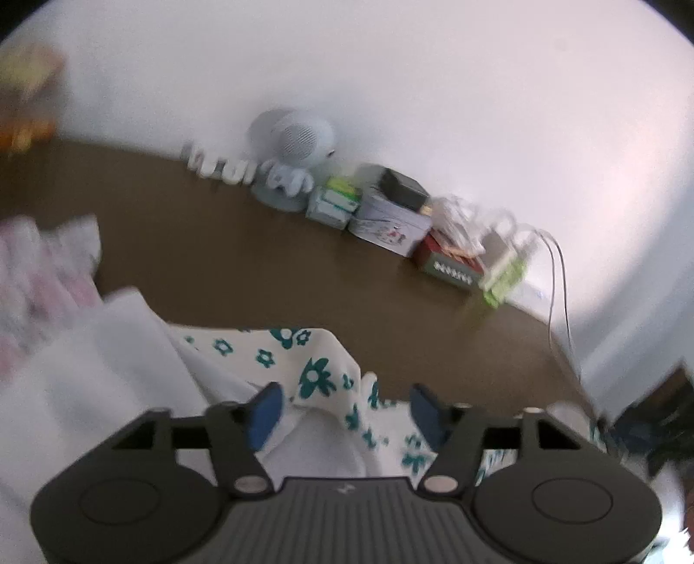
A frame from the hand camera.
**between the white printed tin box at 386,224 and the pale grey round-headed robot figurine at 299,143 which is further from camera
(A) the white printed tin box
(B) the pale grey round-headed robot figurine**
A

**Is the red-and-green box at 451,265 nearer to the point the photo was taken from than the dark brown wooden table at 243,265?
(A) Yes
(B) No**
B

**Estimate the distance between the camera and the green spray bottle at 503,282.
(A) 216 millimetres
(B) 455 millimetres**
B

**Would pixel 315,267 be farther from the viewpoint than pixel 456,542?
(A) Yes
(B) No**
A

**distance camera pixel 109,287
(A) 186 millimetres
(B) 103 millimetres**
A

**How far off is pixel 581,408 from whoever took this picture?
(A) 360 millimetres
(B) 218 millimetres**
A

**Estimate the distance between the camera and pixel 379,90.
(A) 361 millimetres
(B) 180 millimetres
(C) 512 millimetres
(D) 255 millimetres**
A

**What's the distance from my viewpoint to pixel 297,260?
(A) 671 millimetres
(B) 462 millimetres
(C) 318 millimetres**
C

